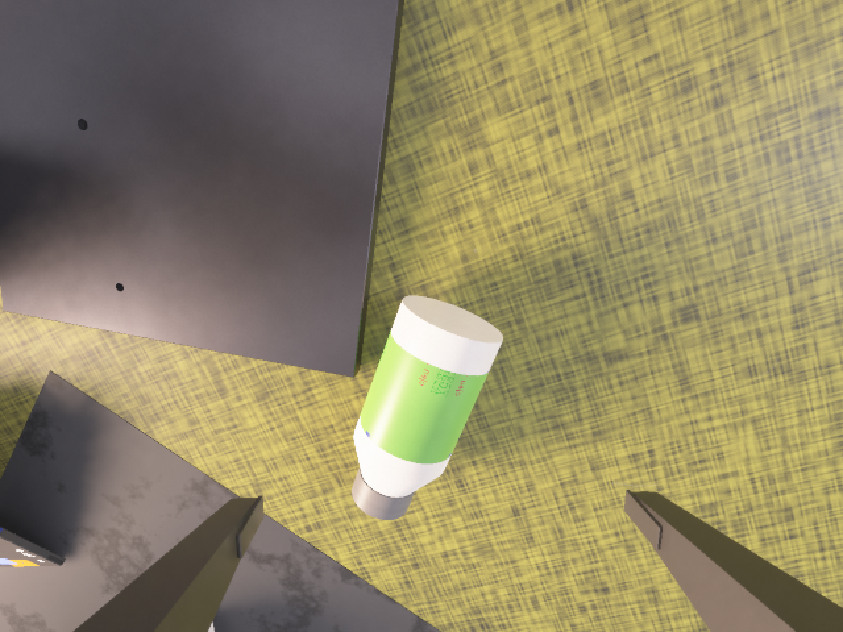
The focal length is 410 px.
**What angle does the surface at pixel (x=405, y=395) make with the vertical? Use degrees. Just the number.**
71

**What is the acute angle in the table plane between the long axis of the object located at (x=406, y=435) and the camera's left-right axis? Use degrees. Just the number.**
70

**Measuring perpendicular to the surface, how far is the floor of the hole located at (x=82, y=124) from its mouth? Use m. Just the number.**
0.003

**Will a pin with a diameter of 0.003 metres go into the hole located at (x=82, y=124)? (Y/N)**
Y

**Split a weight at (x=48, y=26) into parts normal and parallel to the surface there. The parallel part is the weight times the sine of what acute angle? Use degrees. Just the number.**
0

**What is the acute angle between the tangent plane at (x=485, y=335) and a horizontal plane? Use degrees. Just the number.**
90

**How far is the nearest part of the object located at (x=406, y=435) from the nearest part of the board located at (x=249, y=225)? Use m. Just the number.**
0.012

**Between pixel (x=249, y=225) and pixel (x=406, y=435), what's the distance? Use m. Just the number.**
0.119

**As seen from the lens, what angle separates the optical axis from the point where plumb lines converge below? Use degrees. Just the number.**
16

